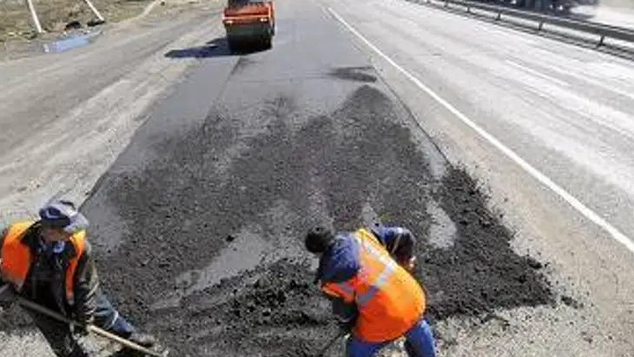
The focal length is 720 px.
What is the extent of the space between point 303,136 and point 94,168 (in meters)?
3.82

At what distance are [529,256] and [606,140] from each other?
547 cm

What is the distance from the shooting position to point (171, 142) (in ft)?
44.7

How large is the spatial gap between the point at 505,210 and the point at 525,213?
10.2 inches

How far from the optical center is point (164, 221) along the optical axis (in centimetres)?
969

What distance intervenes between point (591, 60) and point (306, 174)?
13987mm

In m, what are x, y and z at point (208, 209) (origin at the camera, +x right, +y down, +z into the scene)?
(-1.53, 0.44, 10.05)

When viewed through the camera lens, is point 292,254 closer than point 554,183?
Yes

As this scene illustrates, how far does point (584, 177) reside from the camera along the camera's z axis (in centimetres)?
1067

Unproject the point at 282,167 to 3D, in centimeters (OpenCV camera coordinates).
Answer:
(-56, -18, 1173)

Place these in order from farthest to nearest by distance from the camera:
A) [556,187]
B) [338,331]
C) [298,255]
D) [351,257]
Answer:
1. [556,187]
2. [298,255]
3. [338,331]
4. [351,257]

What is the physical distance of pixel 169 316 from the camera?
7.29m

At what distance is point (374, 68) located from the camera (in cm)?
2048

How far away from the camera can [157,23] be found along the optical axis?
136 ft

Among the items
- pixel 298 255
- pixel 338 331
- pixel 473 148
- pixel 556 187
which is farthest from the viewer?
pixel 473 148

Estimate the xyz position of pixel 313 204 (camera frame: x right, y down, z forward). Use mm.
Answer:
(-55, 365, 10012)

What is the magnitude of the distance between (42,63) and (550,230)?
75.9 feet

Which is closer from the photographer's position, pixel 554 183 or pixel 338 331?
pixel 338 331

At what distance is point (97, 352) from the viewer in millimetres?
6831

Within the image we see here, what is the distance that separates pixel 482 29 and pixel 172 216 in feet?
80.0

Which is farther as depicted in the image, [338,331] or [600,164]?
[600,164]

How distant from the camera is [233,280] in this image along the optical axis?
313 inches

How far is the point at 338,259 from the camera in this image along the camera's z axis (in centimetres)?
508
